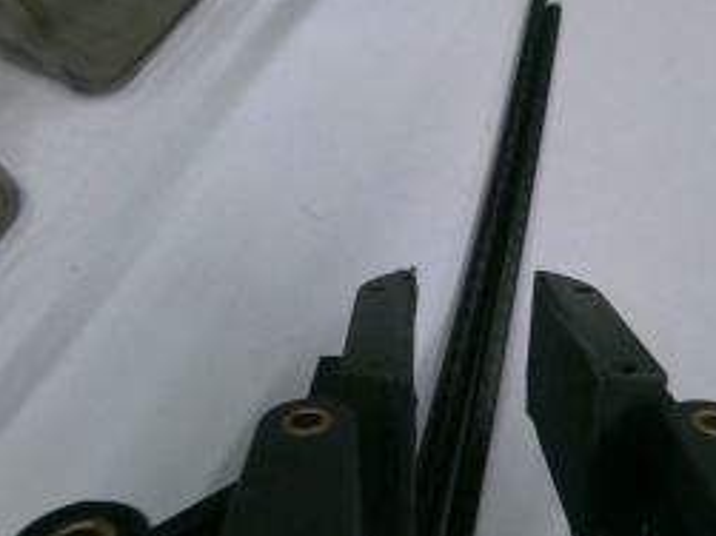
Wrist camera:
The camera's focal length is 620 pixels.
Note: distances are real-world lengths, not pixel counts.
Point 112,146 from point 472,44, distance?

0.102m

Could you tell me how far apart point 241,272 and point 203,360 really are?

0.022m

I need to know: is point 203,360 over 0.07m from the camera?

yep

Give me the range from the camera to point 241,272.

0.148m

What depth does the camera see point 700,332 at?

0.136m

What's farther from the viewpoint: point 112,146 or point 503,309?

point 112,146

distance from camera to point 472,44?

0.178m

